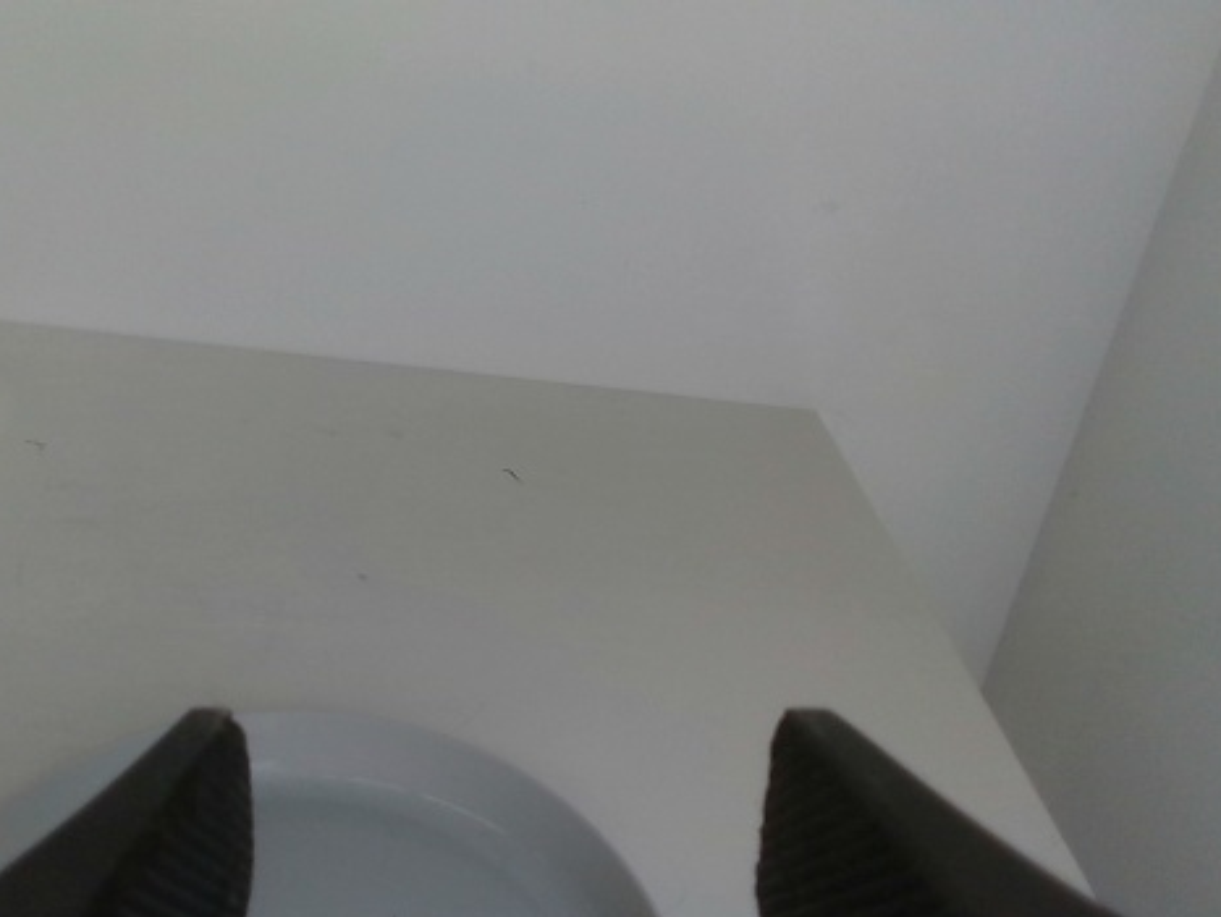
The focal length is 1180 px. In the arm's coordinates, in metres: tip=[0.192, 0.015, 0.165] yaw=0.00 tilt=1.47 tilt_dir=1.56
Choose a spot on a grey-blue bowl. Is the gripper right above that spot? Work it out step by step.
Grey-blue bowl: pixel (323, 837)
Where the gripper would land: below the image
Offset right in the image: about -0.027 m
Offset up in the image: about 0.158 m
Image right, in the arm's axes = (cos(yaw), sin(yaw)) = (cos(0.00), sin(0.00)) = (1.000, 0.000)
Image up, in the arm's axes = (-sin(yaw), cos(yaw)) = (0.000, 1.000)
Move = offset right * image right + offset up * image up = -0.027 * (1.000, 0.000) + 0.158 * (0.000, 1.000) = (-0.027, 0.158) m
Goal = tip + move = (0.192, 0.015) + (-0.027, 0.158) = (0.165, 0.173) m
Distance to move = sqrt((-0.027)^2 + 0.158^2) = 0.160 m
Lined up (within 0.02 m)? 0.160 >= 0.02, so no
